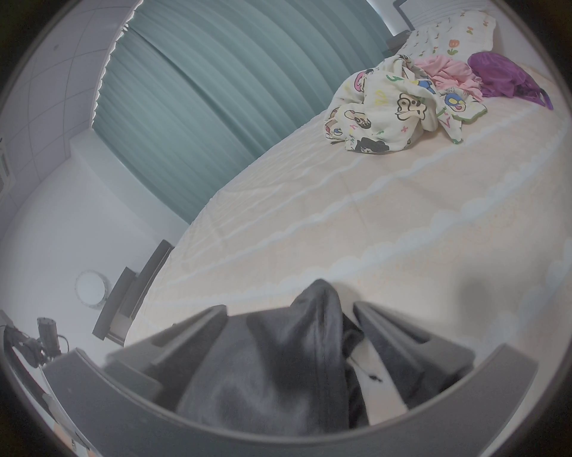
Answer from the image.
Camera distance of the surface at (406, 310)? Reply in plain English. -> In camera coordinates, the surface at (406, 310) has a depth of 0.068 m.
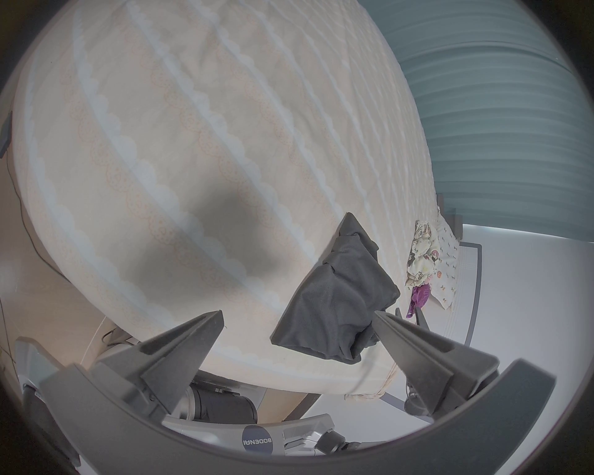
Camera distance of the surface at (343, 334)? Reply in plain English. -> In camera coordinates, the surface at (343, 334) has a depth of 0.250 m.
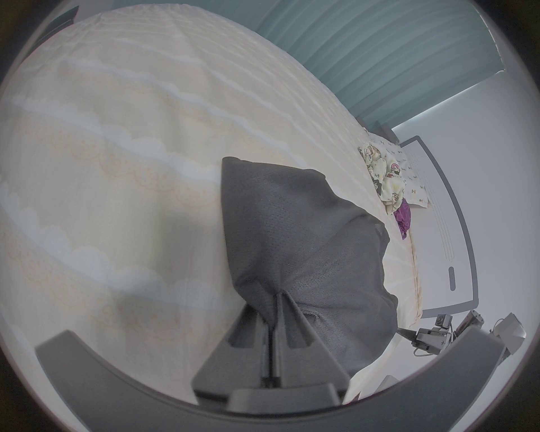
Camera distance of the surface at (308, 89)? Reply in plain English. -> In camera coordinates, the surface at (308, 89) has a depth of 0.369 m.
